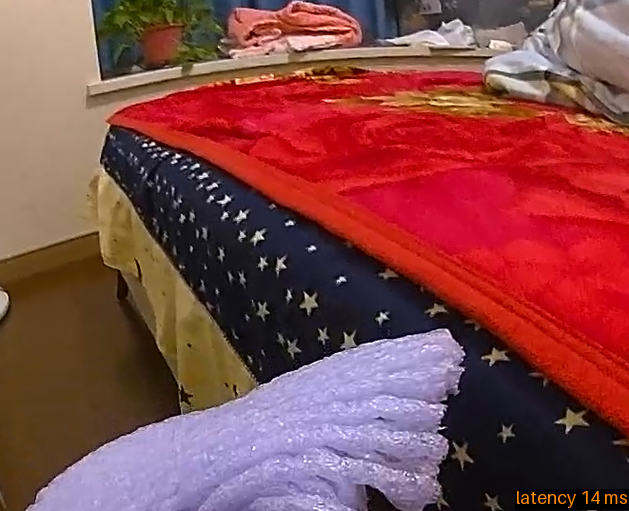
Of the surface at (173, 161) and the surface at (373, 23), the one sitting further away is the surface at (373, 23).
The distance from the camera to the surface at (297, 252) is 32.2 cm.
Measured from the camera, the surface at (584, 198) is 29.0 cm away.
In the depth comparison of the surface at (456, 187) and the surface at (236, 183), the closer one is the surface at (456, 187).
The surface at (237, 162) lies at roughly 47.0 cm from the camera.
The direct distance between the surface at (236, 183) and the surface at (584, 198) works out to 25.5 cm.
